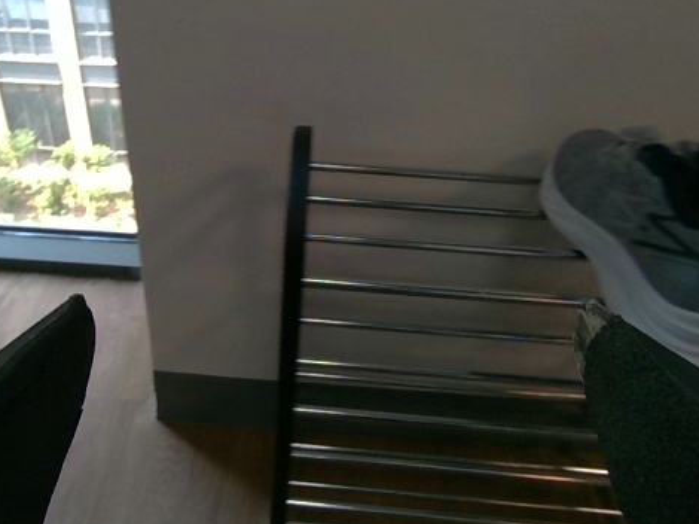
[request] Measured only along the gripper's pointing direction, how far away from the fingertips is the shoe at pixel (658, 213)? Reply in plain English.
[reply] Counting only the direction the gripper points, the shoe at pixel (658, 213) is ahead of the jaw tips by 23.1 centimeters.
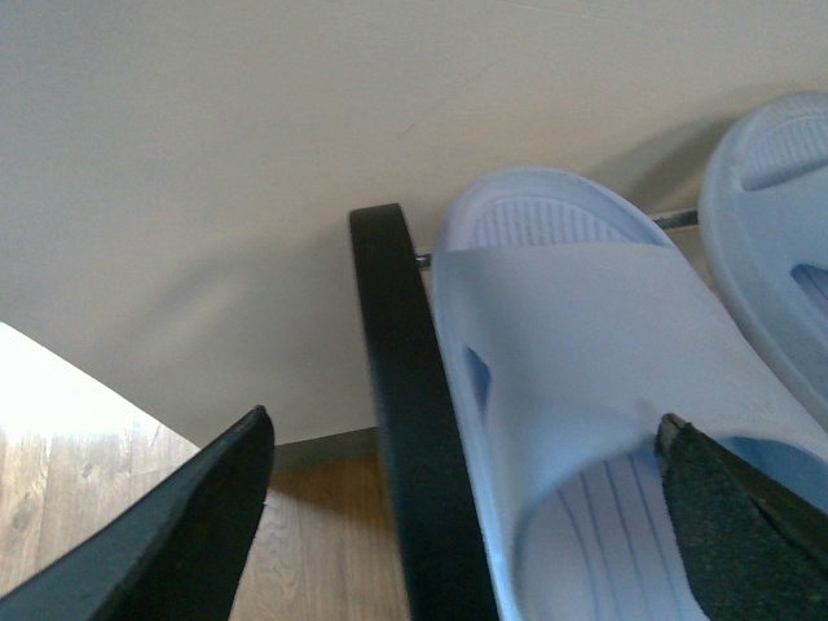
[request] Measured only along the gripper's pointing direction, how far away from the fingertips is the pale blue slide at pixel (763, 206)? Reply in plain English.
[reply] Counting only the direction the gripper points, the pale blue slide at pixel (763, 206) is ahead of the jaw tips by 10.7 centimeters.
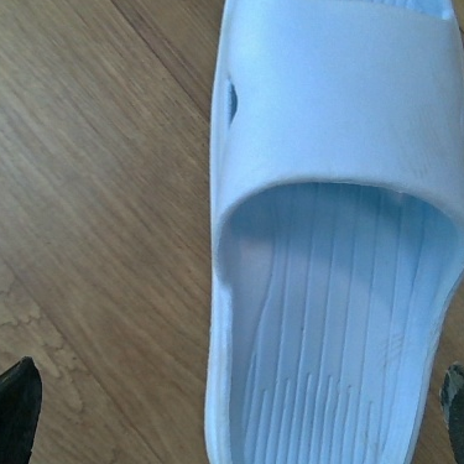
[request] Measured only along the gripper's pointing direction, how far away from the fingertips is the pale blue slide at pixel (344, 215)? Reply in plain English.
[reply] Counting only the direction the gripper points, the pale blue slide at pixel (344, 215) is ahead of the jaw tips by 10.5 centimeters.
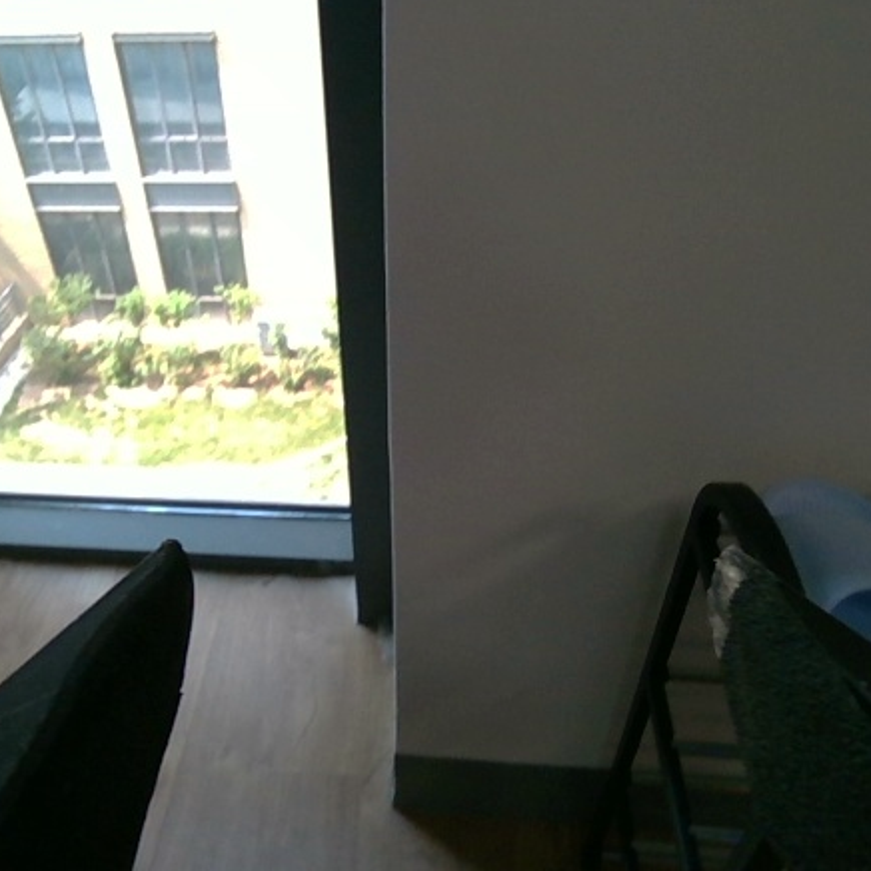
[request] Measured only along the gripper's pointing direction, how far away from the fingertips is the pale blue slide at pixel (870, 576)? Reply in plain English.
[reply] Counting only the direction the gripper points, the pale blue slide at pixel (870, 576) is ahead of the jaw tips by 23.2 centimeters.
